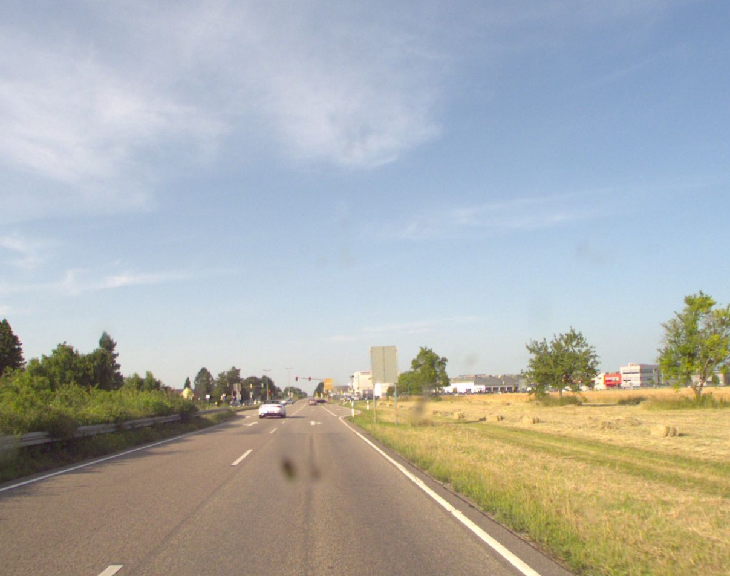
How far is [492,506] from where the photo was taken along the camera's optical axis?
25.3 feet

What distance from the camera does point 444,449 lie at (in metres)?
16.0

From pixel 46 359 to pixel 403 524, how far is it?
239 ft

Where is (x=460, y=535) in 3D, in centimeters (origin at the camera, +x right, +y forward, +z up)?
(102, 612, -265)

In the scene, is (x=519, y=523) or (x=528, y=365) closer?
(x=519, y=523)

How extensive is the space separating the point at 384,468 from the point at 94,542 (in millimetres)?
7159

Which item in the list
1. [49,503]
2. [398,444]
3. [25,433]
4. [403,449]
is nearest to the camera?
[49,503]

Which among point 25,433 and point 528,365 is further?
point 528,365

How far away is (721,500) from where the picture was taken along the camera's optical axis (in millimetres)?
9143

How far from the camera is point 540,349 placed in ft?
167

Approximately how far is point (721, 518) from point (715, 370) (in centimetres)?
3279

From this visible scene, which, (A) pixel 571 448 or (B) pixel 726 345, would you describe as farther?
(B) pixel 726 345

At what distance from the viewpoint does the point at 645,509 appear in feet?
26.3

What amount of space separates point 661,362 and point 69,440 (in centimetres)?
3667

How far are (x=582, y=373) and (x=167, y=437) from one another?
36988 millimetres

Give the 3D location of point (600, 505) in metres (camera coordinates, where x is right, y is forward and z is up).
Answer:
(3.17, 7.98, -2.95)

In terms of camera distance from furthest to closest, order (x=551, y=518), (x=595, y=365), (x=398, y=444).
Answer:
(x=595, y=365) → (x=398, y=444) → (x=551, y=518)

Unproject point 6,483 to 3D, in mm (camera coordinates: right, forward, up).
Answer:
(-6644, 9762, -3516)

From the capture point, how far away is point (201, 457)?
14.4 meters

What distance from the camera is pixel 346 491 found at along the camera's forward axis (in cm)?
907

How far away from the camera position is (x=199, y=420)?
1202 inches

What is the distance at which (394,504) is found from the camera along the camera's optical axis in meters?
7.97

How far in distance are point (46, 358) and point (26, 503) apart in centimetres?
6943
